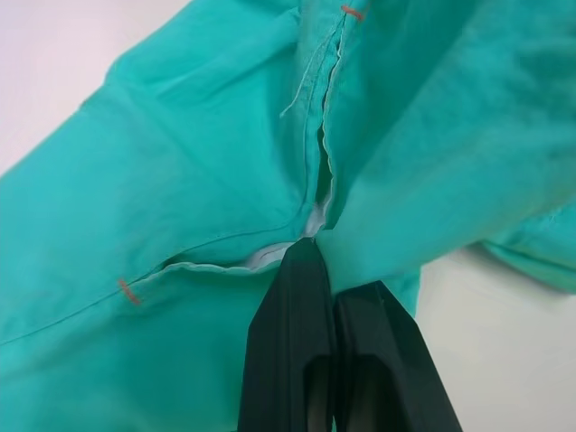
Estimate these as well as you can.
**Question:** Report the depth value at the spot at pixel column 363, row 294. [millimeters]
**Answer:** Roughly 68 millimeters.

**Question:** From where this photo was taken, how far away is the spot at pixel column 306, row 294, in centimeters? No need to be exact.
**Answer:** Roughly 7 centimeters.

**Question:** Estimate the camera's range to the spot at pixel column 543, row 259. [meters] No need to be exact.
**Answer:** Roughly 0.12 meters.

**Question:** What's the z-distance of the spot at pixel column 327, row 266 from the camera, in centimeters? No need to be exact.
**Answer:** Roughly 7 centimeters.

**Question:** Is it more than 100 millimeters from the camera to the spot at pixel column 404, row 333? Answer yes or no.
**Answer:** No.

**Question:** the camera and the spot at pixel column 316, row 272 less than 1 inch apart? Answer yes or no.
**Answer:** No.

